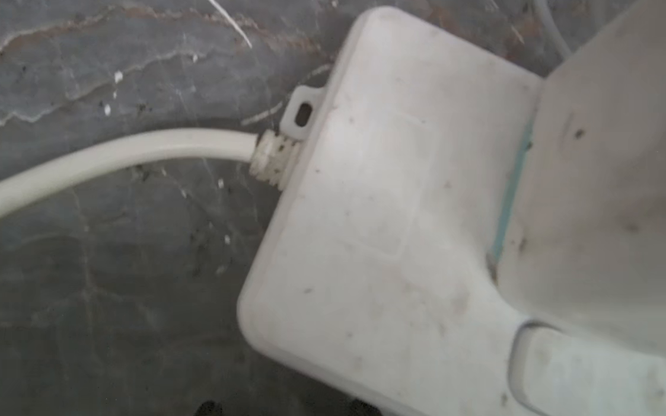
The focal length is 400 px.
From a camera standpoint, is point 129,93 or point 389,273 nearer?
point 389,273

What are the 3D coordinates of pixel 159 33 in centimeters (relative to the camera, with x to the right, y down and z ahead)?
(-5.2, -4.8, 11.2)

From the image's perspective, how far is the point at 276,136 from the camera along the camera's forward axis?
106 millimetres

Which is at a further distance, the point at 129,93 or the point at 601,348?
the point at 129,93

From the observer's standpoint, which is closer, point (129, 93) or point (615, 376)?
point (615, 376)

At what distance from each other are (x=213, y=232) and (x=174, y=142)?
0.97 inches

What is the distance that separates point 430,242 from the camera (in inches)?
3.31

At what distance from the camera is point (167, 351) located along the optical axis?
3.77 inches

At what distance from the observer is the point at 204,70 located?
11.3cm

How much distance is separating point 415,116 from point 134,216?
2.93 inches

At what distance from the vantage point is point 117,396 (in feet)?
0.300

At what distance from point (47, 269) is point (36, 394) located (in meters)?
0.028

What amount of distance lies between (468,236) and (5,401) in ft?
0.365

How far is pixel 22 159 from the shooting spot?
0.318 feet

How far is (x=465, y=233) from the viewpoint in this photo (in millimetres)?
86

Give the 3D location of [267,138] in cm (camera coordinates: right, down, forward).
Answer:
(-1.8, -1.7, 10.4)

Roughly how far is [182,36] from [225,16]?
0.047 ft

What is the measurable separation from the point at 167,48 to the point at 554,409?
0.408 feet

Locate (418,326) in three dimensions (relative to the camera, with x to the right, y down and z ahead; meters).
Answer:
(0.016, 0.021, 0.080)

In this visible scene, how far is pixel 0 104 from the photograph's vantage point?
0.322ft

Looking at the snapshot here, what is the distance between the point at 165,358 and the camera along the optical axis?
9.5 centimetres
